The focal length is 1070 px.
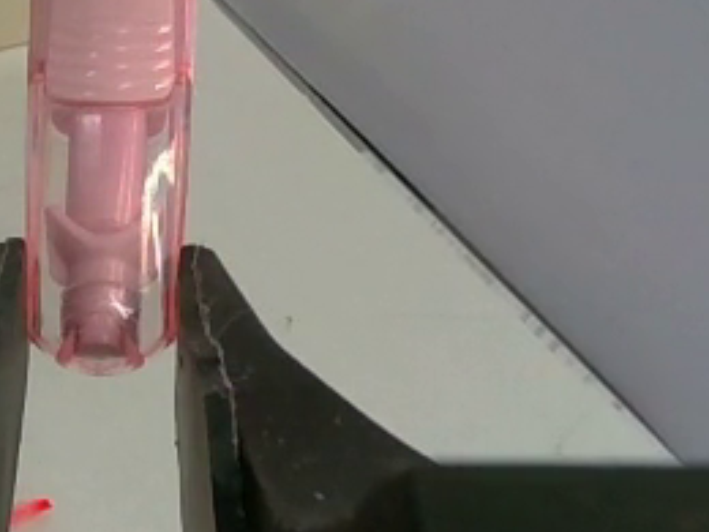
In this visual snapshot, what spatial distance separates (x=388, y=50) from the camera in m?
0.76

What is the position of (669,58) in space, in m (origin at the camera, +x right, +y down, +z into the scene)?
(0.182, -0.123, 0.662)

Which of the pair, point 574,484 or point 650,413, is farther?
point 650,413

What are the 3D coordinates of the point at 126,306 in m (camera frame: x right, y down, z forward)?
(-0.030, 0.005, 0.138)

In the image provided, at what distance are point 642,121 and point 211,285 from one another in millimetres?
593

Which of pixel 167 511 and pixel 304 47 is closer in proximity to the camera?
pixel 167 511

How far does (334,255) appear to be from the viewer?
26.05 inches

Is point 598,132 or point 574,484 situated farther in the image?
point 598,132

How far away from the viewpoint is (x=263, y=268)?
0.62 m

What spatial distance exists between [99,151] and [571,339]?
0.65 m

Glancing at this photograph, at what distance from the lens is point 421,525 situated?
3.8 centimetres

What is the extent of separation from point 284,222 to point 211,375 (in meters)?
0.56

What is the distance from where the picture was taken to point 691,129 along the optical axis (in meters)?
0.67

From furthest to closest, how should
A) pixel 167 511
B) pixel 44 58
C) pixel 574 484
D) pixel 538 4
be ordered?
pixel 538 4, pixel 167 511, pixel 44 58, pixel 574 484

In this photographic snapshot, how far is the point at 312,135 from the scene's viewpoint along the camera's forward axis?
736 millimetres

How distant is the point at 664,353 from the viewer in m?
0.72

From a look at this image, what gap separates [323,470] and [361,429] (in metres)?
0.01

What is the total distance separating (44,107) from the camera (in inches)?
5.40

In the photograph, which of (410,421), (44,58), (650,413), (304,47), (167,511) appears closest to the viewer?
(44,58)

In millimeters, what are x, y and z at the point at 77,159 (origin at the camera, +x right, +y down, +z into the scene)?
(-36, -14, 137)

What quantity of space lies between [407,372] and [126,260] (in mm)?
497

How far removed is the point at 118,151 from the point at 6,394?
0.04 m

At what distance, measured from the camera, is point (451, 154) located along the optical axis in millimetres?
762
